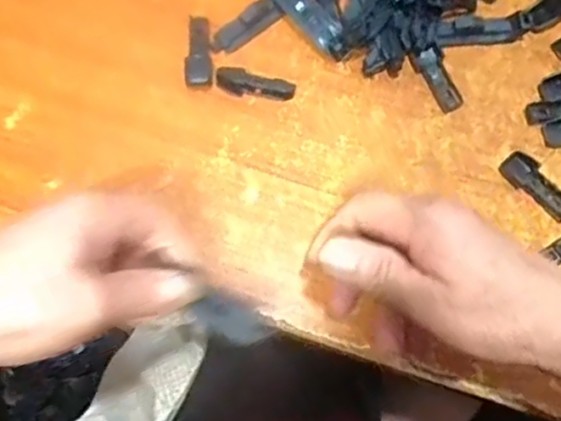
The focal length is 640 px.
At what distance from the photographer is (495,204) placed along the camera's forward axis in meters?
0.40

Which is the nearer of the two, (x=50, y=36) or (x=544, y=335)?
(x=544, y=335)

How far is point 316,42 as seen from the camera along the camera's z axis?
42.5cm

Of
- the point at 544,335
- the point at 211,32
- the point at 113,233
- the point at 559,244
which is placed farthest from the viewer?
the point at 211,32

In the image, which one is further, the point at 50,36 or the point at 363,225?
the point at 50,36

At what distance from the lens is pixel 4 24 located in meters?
0.43

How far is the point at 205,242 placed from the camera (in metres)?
0.39

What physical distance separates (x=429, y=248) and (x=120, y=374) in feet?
1.04

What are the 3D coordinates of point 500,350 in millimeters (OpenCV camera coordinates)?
(93, 59, 268)

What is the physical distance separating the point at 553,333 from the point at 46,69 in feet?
1.12

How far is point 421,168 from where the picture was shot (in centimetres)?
40.3

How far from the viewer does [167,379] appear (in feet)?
1.50

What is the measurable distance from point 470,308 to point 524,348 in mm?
27

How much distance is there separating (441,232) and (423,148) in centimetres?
13.7

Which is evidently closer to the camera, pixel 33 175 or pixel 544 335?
pixel 544 335

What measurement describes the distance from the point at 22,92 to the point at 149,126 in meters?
0.09

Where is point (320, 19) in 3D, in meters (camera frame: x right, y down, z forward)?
(0.027, -0.127, 0.422)

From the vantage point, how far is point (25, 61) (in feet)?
1.38

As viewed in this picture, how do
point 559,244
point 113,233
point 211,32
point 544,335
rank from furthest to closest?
point 211,32
point 559,244
point 113,233
point 544,335

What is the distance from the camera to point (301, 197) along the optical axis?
397mm

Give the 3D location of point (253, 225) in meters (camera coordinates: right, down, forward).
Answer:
(-0.017, 0.009, 0.391)

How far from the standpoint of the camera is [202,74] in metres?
0.41

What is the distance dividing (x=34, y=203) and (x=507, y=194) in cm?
29.5
